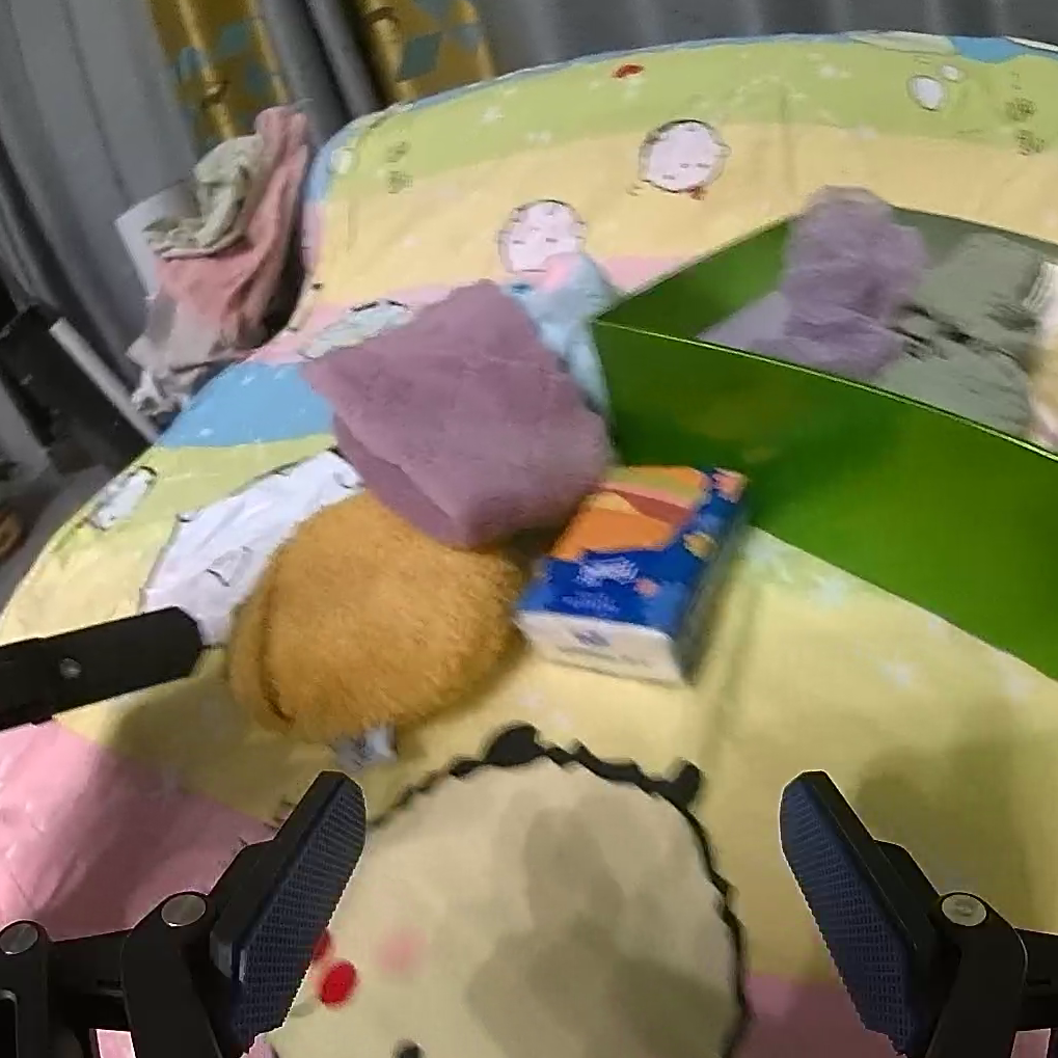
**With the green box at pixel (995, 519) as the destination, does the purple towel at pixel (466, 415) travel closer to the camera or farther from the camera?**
closer

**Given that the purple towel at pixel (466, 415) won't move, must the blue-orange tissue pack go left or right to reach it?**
left

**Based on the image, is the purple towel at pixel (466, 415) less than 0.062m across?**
no

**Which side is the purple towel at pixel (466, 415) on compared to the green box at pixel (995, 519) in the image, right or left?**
left

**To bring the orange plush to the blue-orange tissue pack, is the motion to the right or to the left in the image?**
right

